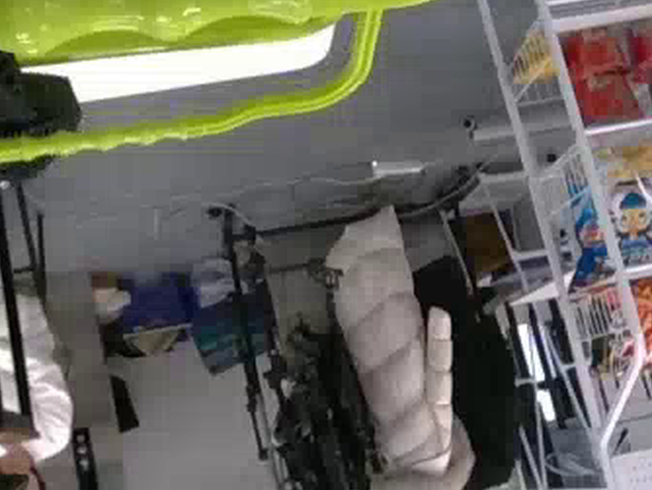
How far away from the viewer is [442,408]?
3.312m

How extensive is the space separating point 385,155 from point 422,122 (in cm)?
28.7

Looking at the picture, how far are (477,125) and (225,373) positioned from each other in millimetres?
2553

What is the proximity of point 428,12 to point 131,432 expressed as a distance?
11.441ft

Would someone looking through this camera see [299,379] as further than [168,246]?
No

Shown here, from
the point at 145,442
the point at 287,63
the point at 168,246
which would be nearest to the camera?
the point at 287,63

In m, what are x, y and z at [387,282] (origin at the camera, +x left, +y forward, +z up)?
(-0.267, 3.392, -0.167)

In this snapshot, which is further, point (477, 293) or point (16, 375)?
point (477, 293)

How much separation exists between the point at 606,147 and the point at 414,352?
6.230 feet

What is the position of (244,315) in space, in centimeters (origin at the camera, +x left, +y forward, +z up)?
(37.1, 347.7, -32.3)

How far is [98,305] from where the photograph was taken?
3984mm

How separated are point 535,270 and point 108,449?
2287 millimetres

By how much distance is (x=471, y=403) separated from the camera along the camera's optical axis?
337.6 centimetres

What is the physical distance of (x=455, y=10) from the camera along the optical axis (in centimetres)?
231.0

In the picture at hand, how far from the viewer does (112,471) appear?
3625 mm

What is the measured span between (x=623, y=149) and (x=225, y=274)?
2.788 metres

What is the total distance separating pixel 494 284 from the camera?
154.52 inches

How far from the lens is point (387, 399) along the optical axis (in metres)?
3.404

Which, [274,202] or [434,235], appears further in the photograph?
[434,235]

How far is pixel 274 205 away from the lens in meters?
3.526

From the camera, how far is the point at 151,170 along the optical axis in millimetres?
2911

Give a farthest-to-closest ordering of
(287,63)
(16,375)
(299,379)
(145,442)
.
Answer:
(145,442) > (299,379) > (16,375) > (287,63)

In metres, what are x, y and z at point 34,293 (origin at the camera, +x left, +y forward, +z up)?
(1.006, 2.593, -0.169)
